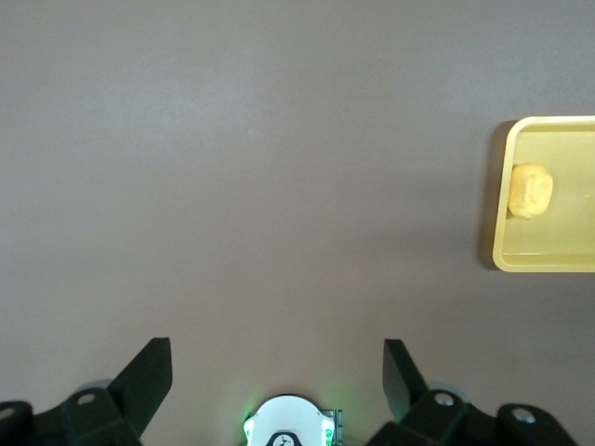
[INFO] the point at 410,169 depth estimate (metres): 0.611
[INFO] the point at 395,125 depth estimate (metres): 0.596
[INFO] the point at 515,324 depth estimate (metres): 0.664
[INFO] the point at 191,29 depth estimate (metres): 0.576
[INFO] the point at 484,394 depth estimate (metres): 0.699
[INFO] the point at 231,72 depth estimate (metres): 0.591
